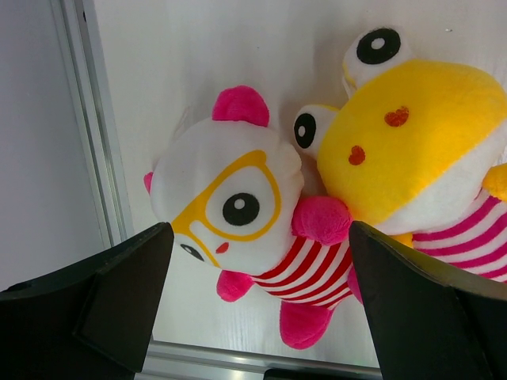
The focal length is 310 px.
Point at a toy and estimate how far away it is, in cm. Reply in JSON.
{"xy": [226, 184], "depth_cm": 18.0}
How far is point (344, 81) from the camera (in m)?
0.203
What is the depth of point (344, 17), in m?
0.217
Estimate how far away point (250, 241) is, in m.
0.192
